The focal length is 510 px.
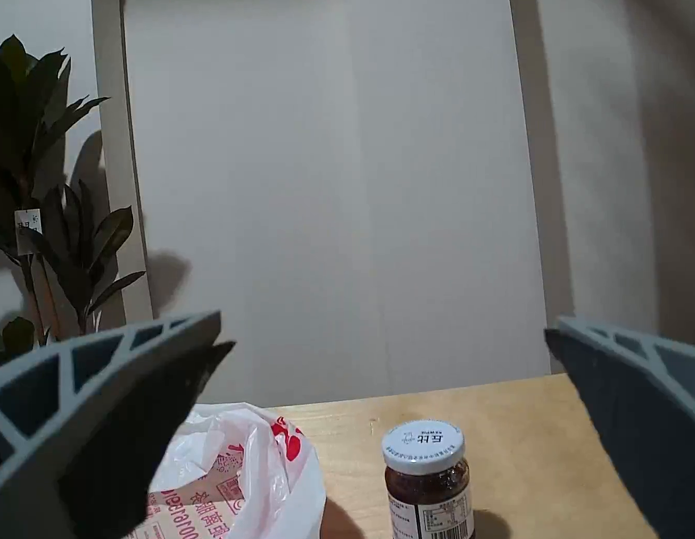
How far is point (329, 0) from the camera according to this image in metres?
1.58

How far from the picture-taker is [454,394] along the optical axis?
0.60 metres

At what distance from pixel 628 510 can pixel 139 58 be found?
72.03 inches

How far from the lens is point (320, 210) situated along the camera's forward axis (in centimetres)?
170.8

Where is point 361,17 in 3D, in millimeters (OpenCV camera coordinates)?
(33, -741, 1408)

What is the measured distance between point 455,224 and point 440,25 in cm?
60.4

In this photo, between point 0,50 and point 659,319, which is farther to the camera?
point 659,319

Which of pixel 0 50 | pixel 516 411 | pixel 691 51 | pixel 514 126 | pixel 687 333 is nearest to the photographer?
pixel 516 411

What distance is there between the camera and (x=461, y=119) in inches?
56.77

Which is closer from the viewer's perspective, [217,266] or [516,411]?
[516,411]

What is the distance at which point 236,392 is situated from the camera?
184.2 cm

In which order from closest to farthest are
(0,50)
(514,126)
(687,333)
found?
(0,50) < (514,126) < (687,333)

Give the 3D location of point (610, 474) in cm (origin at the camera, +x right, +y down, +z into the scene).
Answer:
(21.8, 17.8, 41.7)

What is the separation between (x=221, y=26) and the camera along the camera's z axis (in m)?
1.62

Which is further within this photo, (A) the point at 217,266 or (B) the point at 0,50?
(A) the point at 217,266

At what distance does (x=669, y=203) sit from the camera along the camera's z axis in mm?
1625

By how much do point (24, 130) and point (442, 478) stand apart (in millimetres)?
1479

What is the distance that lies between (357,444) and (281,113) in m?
1.34

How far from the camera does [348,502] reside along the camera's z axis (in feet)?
1.46

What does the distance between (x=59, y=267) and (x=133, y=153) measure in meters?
0.48

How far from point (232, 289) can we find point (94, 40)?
3.020ft

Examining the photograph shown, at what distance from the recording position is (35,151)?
1381 millimetres

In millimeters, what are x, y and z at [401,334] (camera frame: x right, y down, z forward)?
(160, 204, 1566)
